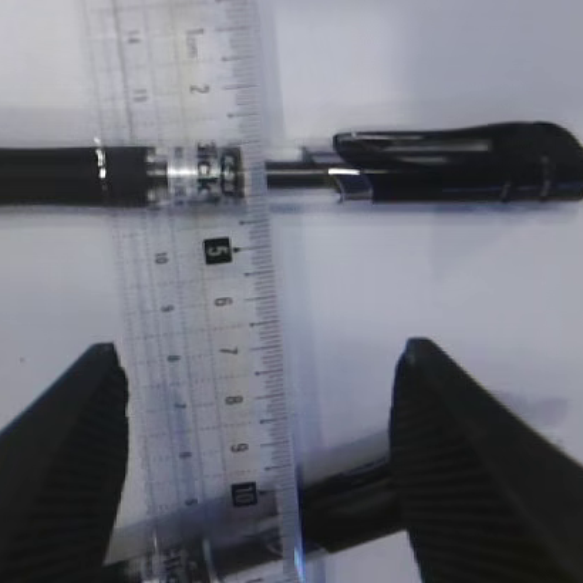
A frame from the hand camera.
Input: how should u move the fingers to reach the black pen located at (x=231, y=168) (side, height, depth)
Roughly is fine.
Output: Left: 0.00m, up: 0.03m, forward: 0.02m
